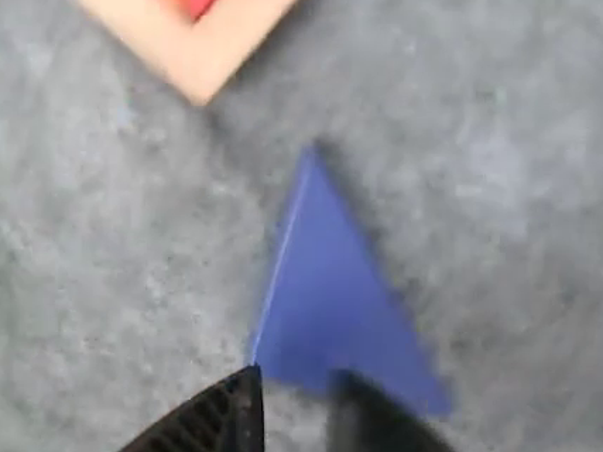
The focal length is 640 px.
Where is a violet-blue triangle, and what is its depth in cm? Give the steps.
Location: (332, 302)
Endpoints: (252, 347), (382, 278)
Span in pixels = √((382 − 252)² + (347 − 278)²) = 147 px
Actual span ≈ 3.0 cm
Depth = focal length × actual span ÷ span in pixels = 640 × 3.0 ÷ 147 = 13.1 cm
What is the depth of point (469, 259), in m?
0.133
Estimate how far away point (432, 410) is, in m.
0.142
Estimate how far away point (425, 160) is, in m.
0.124
